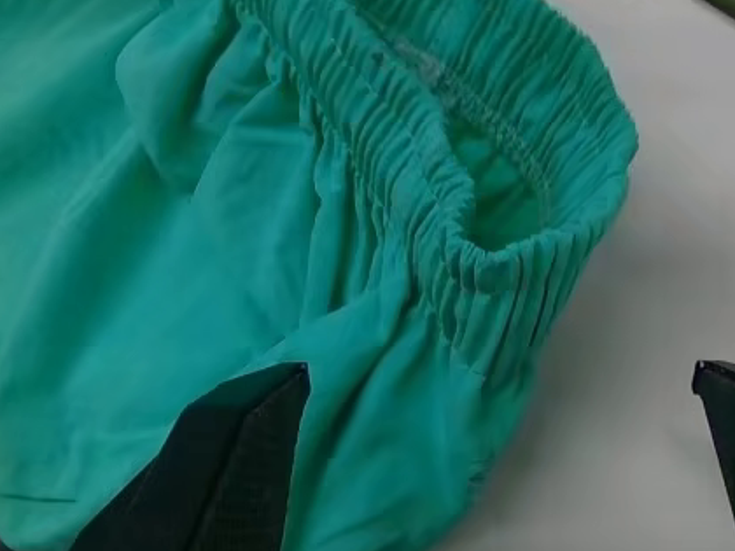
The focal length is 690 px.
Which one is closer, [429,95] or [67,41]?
[429,95]

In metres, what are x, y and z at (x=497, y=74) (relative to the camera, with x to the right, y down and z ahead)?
(0.028, -0.043, 0.150)

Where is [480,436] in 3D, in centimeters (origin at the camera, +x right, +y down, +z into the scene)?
(2.1, 3.0, 12.4)

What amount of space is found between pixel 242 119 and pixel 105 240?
0.168 ft

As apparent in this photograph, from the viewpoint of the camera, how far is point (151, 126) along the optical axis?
0.620ft

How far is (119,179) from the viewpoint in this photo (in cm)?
19.4

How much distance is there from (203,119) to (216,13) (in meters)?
0.027

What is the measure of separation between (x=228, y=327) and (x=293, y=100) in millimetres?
56

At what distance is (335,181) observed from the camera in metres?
0.153

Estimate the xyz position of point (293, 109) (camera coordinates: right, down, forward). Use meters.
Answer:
(-0.017, -0.039, 0.169)

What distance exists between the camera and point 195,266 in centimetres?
18.0

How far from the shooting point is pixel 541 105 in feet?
0.465

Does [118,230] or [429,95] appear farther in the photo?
[118,230]

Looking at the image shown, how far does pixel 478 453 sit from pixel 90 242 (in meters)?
0.122

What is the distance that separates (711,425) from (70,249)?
0.530ft

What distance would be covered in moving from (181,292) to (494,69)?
94 millimetres

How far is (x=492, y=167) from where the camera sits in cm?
14.9

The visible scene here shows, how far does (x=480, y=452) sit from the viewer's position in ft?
0.408

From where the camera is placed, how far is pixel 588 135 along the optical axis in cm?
13.3

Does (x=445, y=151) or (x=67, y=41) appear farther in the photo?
(x=67, y=41)

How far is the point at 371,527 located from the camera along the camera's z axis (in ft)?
0.426
